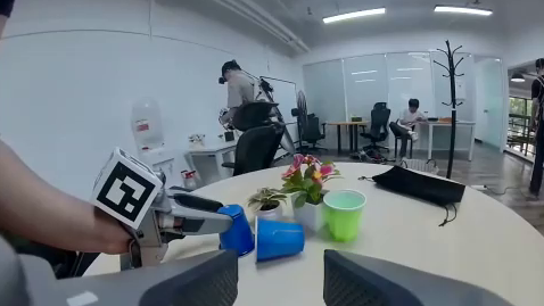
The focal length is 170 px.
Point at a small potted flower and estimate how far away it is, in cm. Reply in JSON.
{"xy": [265, 201], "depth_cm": 34.2}
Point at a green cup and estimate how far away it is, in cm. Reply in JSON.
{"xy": [346, 212], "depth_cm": 25.5}
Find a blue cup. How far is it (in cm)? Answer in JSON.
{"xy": [278, 238], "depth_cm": 24.7}
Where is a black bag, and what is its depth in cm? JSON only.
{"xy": [427, 188], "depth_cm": 38.1}
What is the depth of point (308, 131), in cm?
402.0
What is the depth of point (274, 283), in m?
0.219
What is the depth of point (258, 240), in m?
0.237
